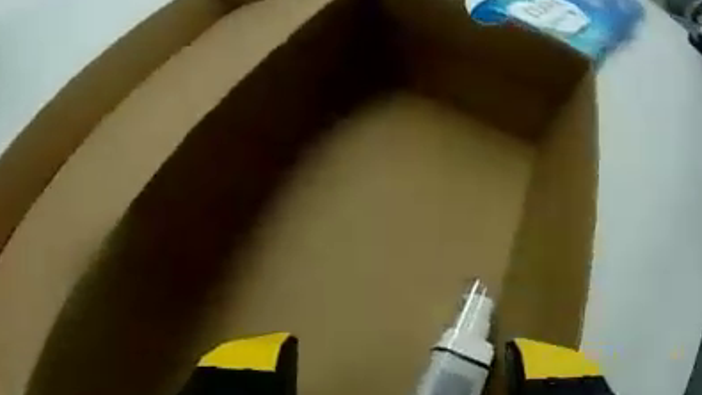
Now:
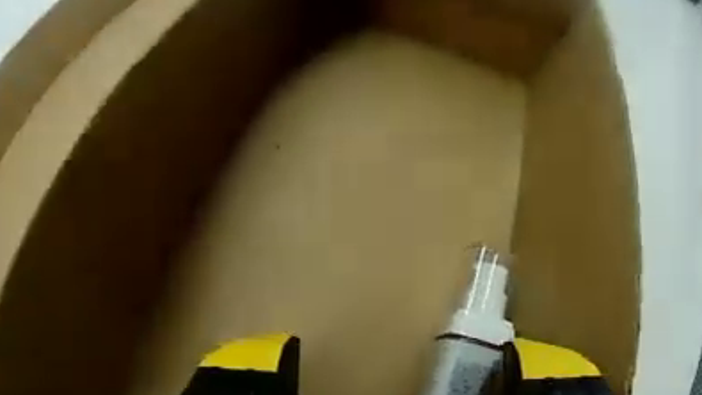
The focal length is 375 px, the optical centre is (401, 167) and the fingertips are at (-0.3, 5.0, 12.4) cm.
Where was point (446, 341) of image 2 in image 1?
[435, 353]
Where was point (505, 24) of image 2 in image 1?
[514, 92]
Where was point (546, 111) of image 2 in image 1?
[544, 171]
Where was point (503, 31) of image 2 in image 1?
[512, 98]
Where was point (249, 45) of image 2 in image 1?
[295, 99]
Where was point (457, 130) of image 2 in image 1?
[468, 185]
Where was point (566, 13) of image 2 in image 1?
[567, 84]
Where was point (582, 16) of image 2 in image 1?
[578, 87]
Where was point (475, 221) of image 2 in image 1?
[474, 262]
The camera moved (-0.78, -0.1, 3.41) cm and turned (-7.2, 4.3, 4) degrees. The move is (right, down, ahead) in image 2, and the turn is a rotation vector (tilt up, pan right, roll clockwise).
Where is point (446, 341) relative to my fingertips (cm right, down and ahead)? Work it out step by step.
In image 1: (435, 353)
Lens distortion: too large to triangulate
Depth by eye ≈ 12.7 cm
Right of the camera ≈ 1.6 cm
Down from the camera ≈ 6.4 cm
Offset = (right, down, depth) - fingertips = (1.6, 6.4, 12.7) - (-0.3, 5.0, 12.4) = (1.9, 1.4, 0.3) cm
Is that point where the fingertips would close? maybe
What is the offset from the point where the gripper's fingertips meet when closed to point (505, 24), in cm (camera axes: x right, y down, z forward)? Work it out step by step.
In image 1: (514, 92)
Lens distortion: too large to triangulate
Depth by eye ≈ 20.6 cm
Right of the camera ≈ 6.2 cm
Down from the camera ≈ -8.5 cm
Offset = (right, down, depth) - fingertips = (6.2, -8.5, 20.6) - (-0.3, 5.0, 12.4) = (6.5, -13.5, 8.2) cm
Is that point where the fingertips would close? no
